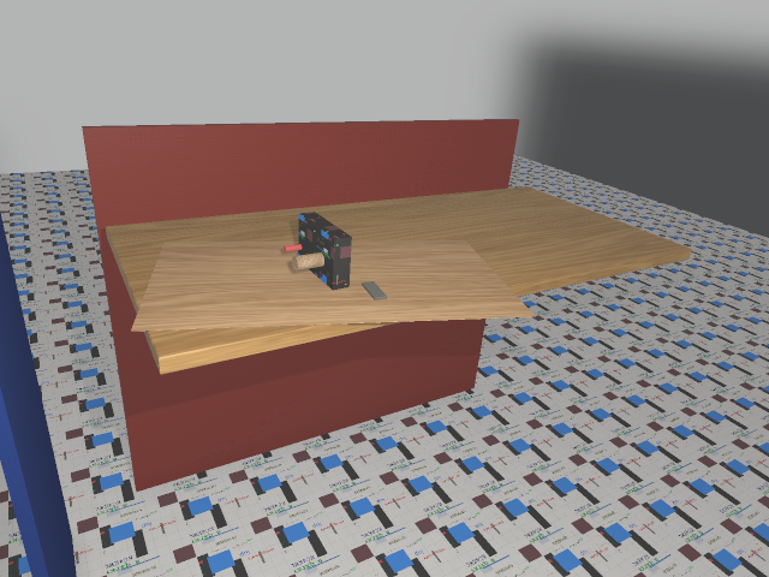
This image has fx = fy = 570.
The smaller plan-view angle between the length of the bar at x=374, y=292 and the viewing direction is 24°.
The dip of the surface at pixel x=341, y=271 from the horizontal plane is 90°.
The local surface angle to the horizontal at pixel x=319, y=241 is 90°.
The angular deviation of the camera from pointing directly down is 65°.
